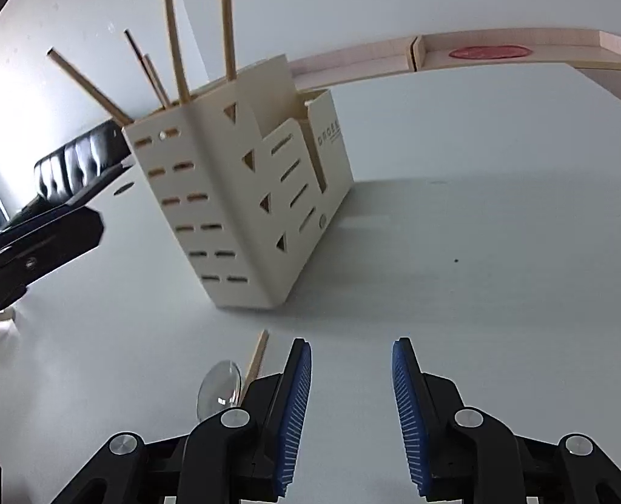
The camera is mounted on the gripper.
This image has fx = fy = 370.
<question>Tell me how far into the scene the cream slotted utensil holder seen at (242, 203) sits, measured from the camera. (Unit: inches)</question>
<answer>9.7 inches</answer>
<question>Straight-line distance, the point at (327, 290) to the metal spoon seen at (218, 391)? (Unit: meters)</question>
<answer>0.109 meters</answer>
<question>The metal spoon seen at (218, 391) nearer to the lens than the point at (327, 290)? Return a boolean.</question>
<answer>true</answer>
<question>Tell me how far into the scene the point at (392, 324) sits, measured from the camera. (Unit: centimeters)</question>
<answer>23.1 centimeters</answer>
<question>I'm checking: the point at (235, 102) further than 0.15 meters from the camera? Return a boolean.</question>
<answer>true</answer>
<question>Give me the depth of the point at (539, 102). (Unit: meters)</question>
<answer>0.498 meters</answer>
